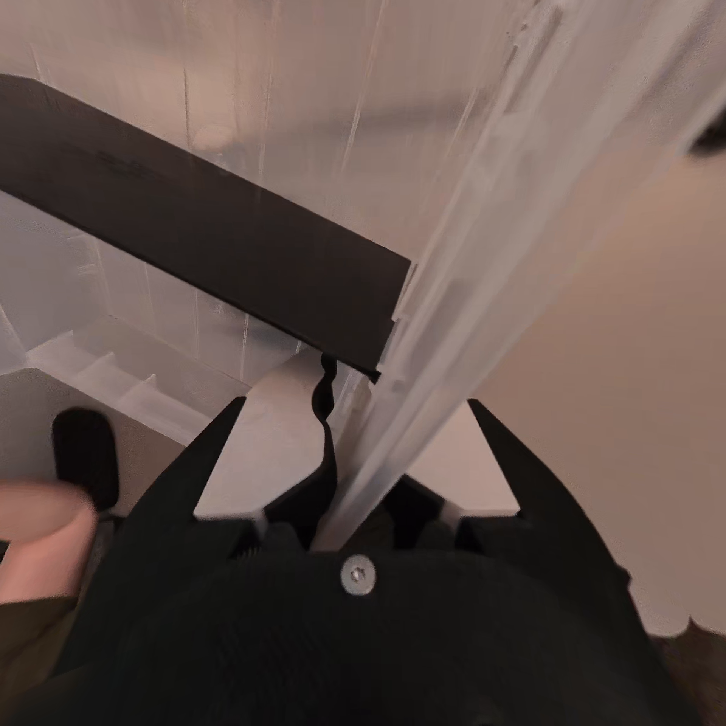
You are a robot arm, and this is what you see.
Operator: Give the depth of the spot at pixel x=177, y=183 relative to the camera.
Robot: 10.0 cm.
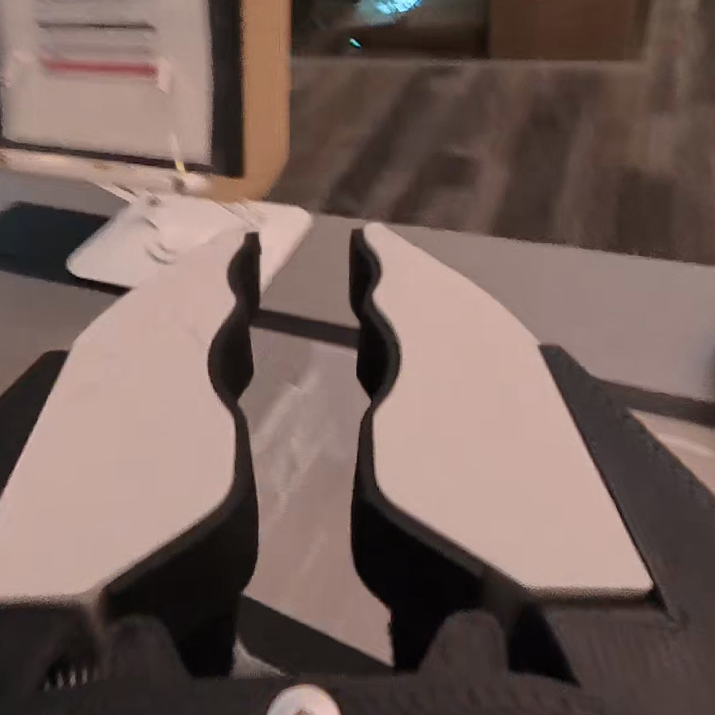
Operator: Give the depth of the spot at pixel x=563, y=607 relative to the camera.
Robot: 6.8 cm.
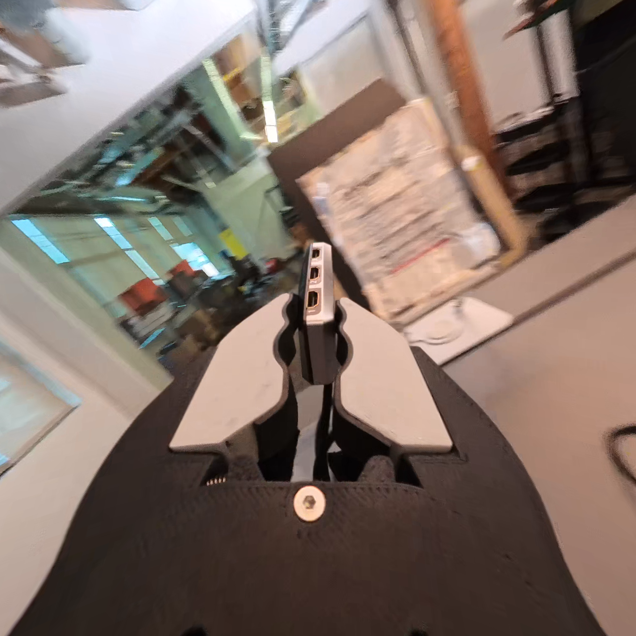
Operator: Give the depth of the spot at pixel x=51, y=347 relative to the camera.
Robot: 259.8 cm.
